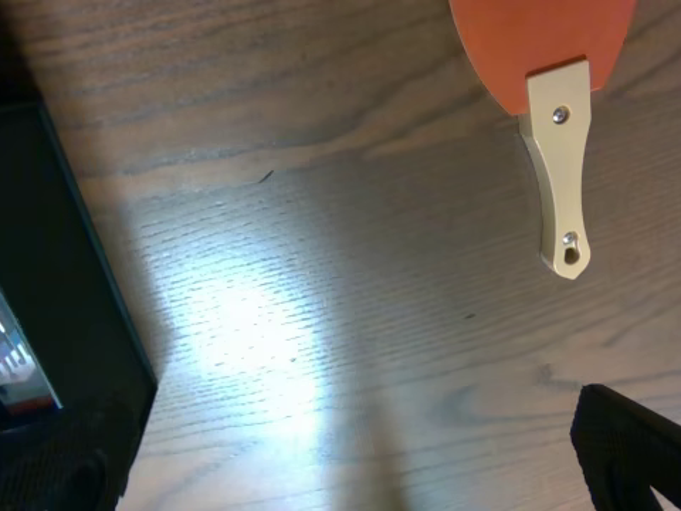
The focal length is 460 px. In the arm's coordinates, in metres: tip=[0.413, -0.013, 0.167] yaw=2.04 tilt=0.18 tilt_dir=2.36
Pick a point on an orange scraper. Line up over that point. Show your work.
Orange scraper: pixel (542, 44)
Going straight down, the gripper lands at: (299, 200)
Offset right in the image ≈ 0.123 m
Offset up in the image ≈ 0.081 m
Image right, in the arm's axes = (cos(yaw), sin(yaw)) = (cos(2.04), sin(2.04)) = (-0.452, 0.892)
Image up, in the arm's axes = (-sin(yaw), cos(yaw)) = (-0.892, -0.452)
Move = offset right × image right + offset up × image up = 0.123 × (-0.452, 0.892) + 0.081 × (-0.892, -0.452) = (-0.128, 0.073) m
New position = tip + move = (0.413, -0.013) + (-0.128, 0.073) = (0.285, 0.060) m
Distance to move = √((-0.128)² + 0.073²) = 0.147 m
Lined up before the move (within 0.02 m)? 0.147 ≥ 0.02, so no
